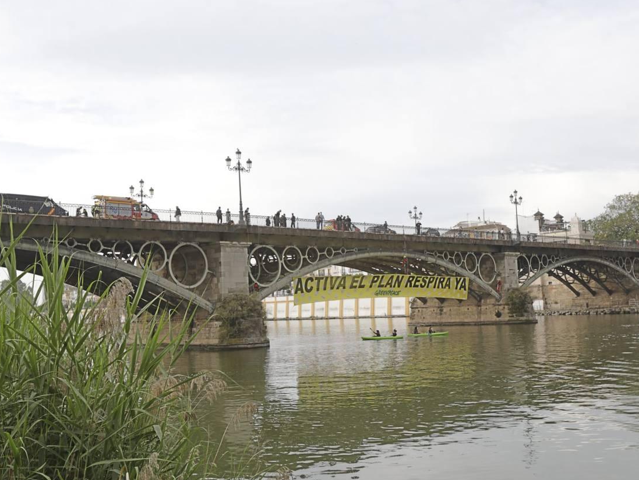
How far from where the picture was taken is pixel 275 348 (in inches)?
2002

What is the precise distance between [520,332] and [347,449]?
45088mm

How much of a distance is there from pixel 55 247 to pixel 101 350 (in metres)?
1.05

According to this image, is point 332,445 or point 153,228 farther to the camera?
point 153,228

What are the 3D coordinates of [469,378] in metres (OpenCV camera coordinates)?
(5.62, 5.18, 27.60)

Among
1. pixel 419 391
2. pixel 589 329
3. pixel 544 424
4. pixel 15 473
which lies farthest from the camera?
pixel 589 329

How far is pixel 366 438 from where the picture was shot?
16.6 meters

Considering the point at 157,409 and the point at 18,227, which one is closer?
the point at 157,409

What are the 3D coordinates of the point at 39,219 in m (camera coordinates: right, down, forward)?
(-14.35, -1.04, 38.29)

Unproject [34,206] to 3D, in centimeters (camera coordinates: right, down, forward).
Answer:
(-1534, -178, 4019)

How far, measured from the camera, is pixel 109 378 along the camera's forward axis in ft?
23.0

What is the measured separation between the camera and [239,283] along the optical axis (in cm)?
4733

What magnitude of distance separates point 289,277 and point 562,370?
82.1ft

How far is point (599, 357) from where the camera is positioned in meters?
33.7

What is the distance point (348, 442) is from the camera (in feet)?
53.5

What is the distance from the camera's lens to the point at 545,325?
69.6 metres

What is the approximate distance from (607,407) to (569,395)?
2488 mm

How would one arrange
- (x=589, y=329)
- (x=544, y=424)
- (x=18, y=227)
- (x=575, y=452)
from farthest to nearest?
(x=589, y=329)
(x=18, y=227)
(x=544, y=424)
(x=575, y=452)

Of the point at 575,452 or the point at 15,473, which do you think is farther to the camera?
the point at 575,452

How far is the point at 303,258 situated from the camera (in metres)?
52.8

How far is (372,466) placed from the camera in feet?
45.8

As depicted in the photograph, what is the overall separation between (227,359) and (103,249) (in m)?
10.5

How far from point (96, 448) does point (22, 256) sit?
124 feet
